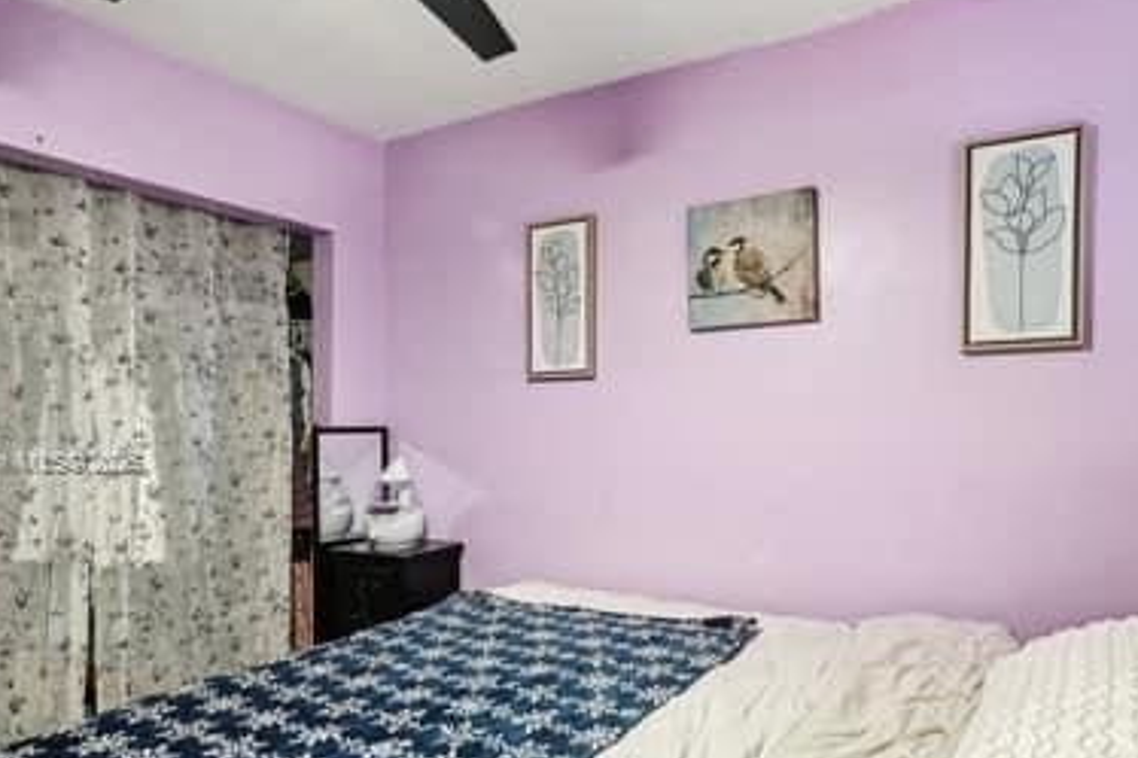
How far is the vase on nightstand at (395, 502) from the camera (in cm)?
314.6
